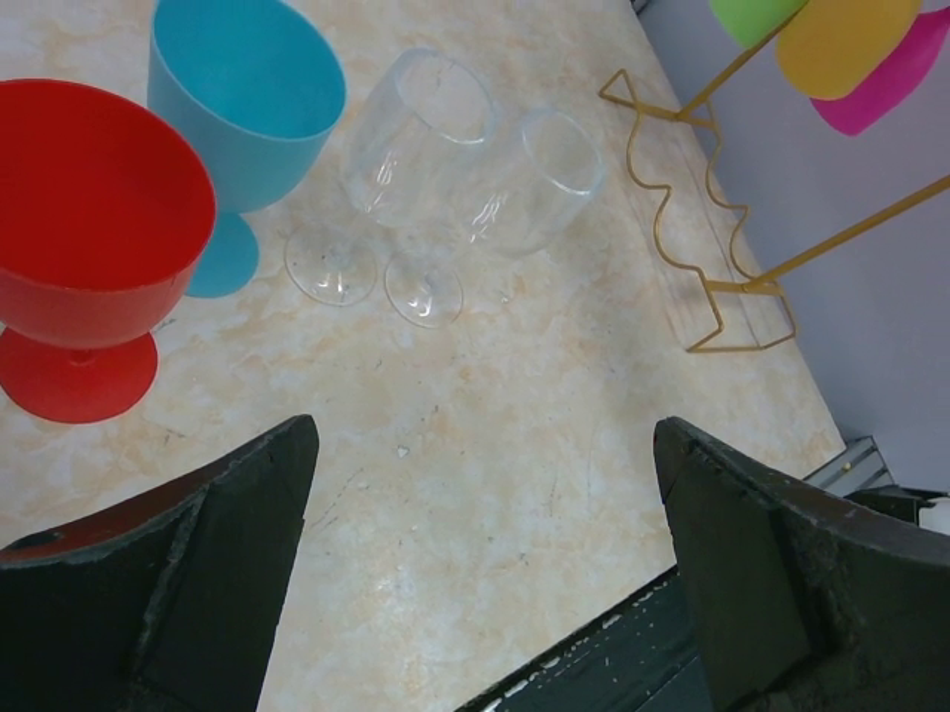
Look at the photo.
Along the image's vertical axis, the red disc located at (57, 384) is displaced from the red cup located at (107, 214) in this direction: down.
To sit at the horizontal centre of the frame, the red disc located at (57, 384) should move right.
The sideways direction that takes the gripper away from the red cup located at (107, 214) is right.
